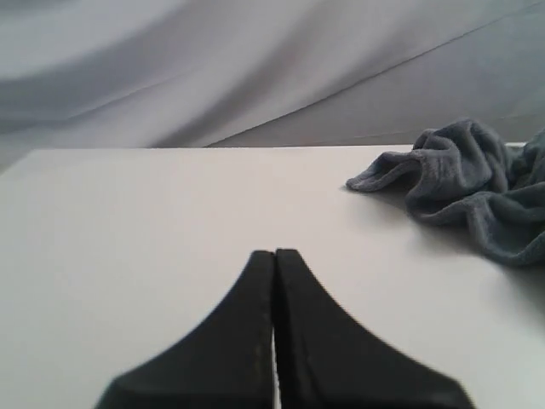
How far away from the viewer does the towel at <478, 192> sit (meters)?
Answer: About 0.478 meters.
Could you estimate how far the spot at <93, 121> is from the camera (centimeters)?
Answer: Looks like 116.4 centimeters.
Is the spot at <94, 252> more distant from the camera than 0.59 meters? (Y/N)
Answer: N
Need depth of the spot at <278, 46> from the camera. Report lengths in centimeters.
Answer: The spot at <278, 46> sits about 104.4 centimeters away.
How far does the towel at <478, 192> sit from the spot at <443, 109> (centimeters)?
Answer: I'd say 74.0 centimeters.
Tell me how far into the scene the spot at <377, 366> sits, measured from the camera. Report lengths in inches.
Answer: I'd estimate 2.5 inches.
